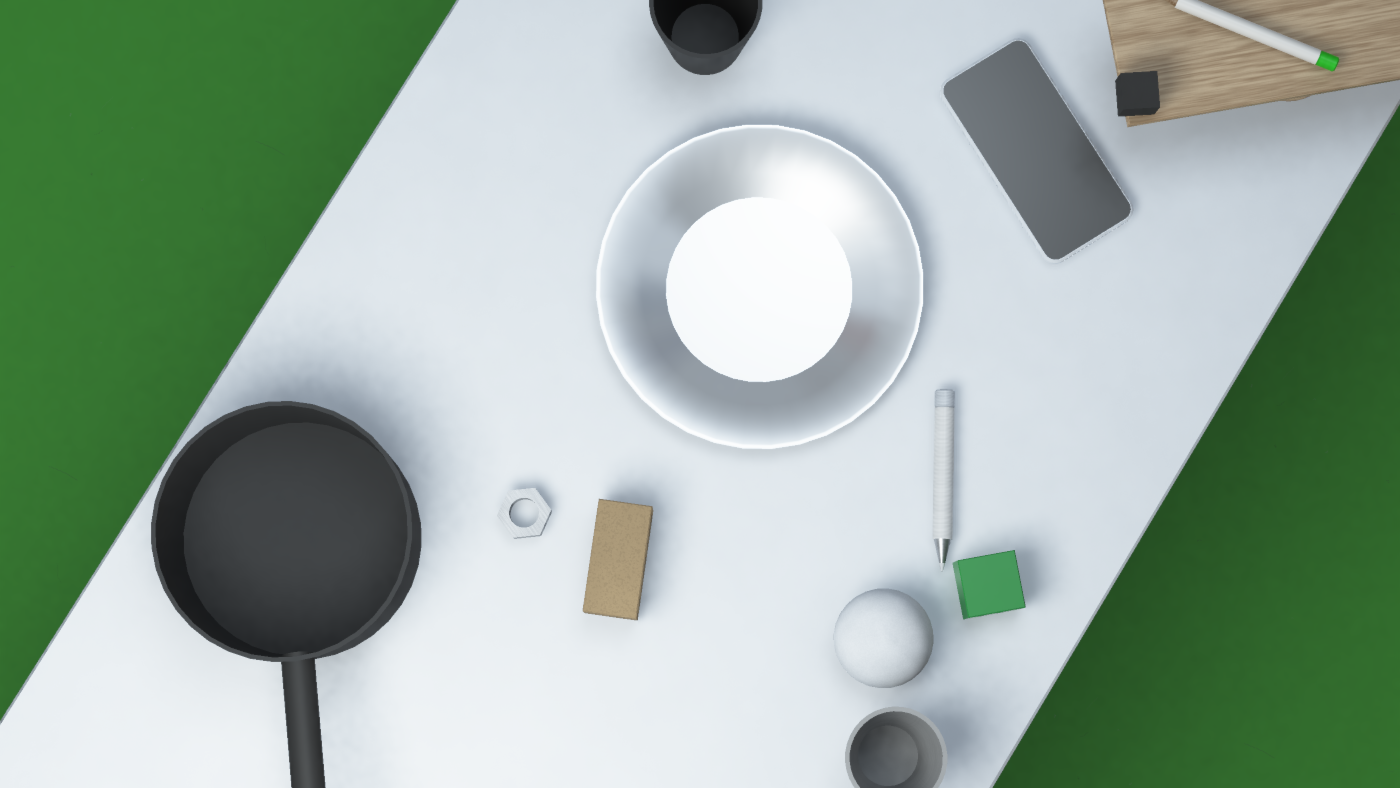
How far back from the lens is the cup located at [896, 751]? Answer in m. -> around 1.97 m
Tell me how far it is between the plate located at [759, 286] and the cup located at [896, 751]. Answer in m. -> around 0.33 m
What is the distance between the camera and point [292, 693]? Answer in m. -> around 1.88 m
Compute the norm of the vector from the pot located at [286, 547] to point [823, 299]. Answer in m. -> around 0.40 m
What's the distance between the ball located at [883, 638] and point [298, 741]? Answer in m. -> around 0.39 m
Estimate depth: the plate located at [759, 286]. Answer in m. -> around 2.01 m
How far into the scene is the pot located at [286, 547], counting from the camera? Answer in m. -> around 1.99 m
